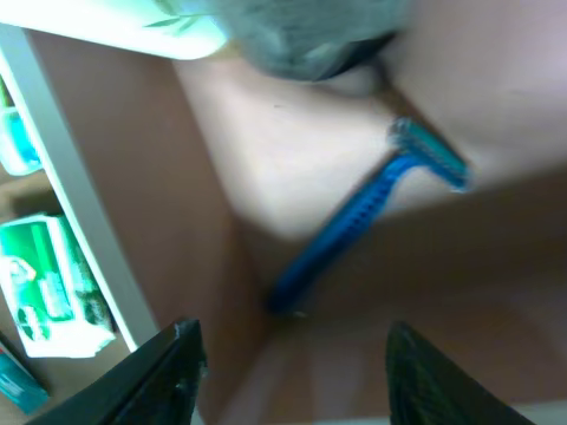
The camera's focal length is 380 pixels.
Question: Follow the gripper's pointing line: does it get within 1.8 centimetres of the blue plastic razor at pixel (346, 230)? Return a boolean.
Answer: False

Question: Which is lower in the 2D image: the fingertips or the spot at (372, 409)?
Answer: The spot at (372, 409) is lower in the 2D image.

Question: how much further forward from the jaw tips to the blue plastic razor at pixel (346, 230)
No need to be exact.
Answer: The blue plastic razor at pixel (346, 230) is 9 centimetres ahead.

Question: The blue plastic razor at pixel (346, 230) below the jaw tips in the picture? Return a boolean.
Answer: False.

